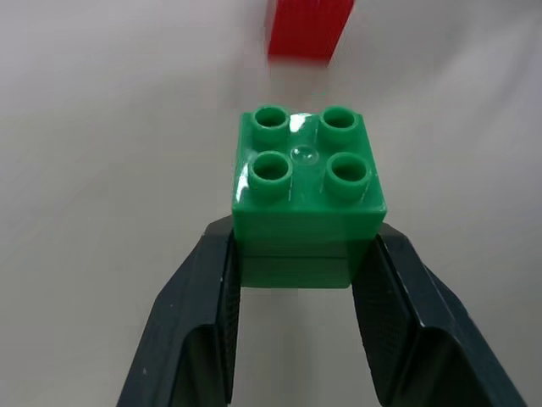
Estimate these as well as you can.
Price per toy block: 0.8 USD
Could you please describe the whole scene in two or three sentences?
A dark two-fingered gripper is holding a green toy building block with round studs on top. Beyond it, part of a red object is visible at the top edge of the photo, against a plain, pale grey surface.

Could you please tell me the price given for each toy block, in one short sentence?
Each toy block costs 0.8 USD.

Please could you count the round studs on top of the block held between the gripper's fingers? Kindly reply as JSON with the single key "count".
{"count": 4}

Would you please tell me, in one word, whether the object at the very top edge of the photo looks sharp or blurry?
Blurry

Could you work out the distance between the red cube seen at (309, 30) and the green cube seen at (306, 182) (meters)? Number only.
0.117

